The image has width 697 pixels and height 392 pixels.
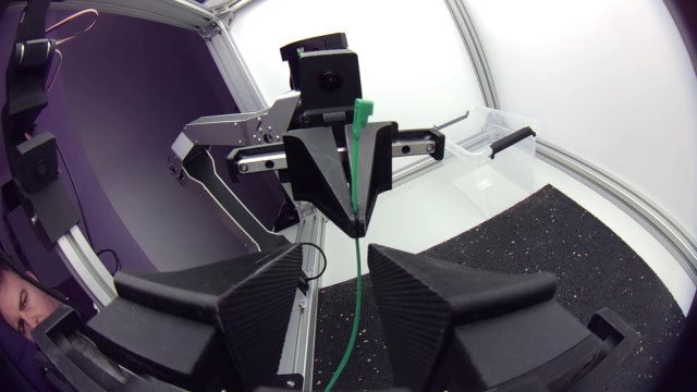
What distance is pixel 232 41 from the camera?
629 mm

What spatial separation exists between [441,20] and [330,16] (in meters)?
0.359

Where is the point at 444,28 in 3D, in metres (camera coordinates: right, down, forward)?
(0.345, -0.501, 0.633)

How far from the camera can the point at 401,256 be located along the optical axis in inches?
3.04

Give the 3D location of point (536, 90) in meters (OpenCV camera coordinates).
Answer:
(0.531, -0.249, 0.470)

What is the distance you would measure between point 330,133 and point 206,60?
3050 millimetres

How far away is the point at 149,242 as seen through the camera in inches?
43.76

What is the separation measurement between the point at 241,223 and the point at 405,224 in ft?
1.292

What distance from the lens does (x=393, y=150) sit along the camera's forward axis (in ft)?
0.575

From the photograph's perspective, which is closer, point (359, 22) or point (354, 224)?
point (354, 224)

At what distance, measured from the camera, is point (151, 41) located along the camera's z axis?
4.814ft

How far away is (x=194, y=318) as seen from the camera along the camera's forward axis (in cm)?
3.8

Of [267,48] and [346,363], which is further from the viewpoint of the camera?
[267,48]

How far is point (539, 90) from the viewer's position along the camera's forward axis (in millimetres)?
456

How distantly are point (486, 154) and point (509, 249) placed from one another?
17.9 cm

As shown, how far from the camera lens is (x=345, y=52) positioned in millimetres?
159

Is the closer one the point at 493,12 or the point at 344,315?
the point at 344,315
